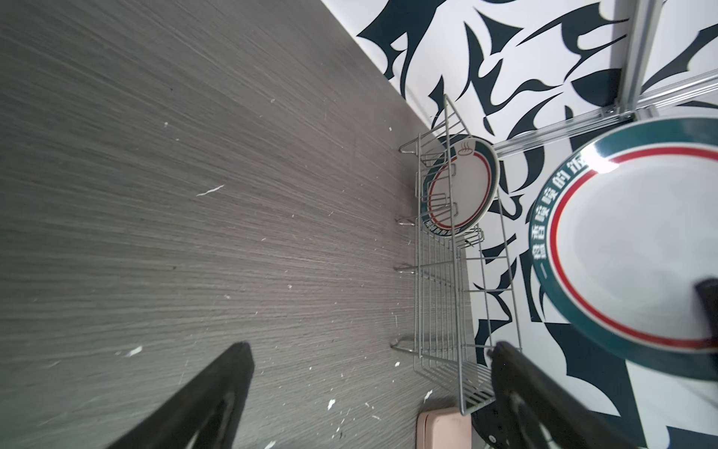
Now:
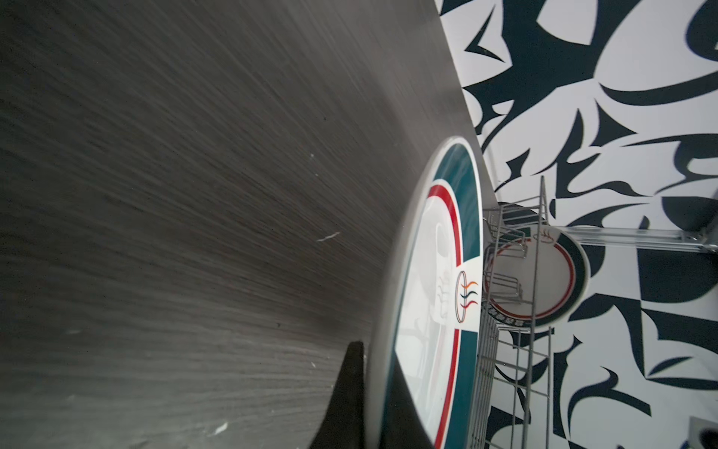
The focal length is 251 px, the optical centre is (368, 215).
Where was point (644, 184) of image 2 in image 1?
[551, 75]
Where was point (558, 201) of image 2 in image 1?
[489, 118]
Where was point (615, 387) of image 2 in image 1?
hidden
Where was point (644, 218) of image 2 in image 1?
[566, 107]
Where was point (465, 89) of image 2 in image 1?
[359, 36]
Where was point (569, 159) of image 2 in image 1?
[479, 74]
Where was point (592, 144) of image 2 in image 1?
[492, 52]
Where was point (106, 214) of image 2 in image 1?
out of view
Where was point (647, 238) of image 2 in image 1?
[575, 125]
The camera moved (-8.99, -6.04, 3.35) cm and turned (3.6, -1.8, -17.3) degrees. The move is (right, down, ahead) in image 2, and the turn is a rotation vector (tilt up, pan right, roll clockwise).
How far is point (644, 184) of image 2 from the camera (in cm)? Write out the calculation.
Match in image 1: (551, 75)
Lens distortion: small, but non-square pixels can throw off triangulation
Estimated depth: about 52.8 cm
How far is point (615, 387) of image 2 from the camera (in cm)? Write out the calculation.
Match in image 1: hidden, so can't triangulate
Estimated depth: about 56.3 cm
